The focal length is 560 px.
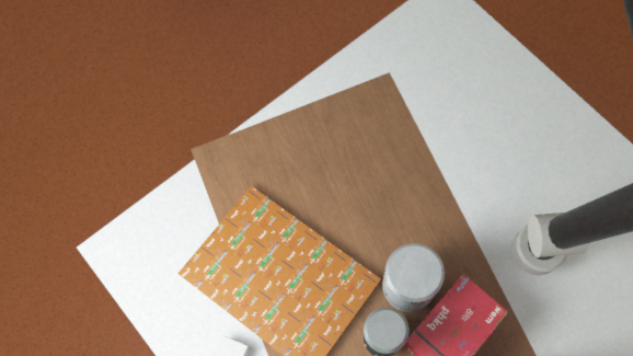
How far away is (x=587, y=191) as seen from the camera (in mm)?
819

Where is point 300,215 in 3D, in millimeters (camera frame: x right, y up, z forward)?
(-22, -56, 842)

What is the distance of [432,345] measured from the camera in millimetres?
701

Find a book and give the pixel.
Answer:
(280, 279)

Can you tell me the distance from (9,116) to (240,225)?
119.1cm

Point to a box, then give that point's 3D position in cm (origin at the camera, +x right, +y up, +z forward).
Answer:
[455, 329], at (17.7, -19.4, 70.5)

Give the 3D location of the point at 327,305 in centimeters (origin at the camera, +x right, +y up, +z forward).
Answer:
(1.7, -17.6, 78.0)

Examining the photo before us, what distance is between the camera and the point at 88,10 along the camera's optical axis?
5.981 feet

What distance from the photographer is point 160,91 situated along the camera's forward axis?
170.6cm

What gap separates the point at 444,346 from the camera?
2.293 ft

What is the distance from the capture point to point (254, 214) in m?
0.834

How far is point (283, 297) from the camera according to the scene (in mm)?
788

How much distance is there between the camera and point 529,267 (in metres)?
0.759
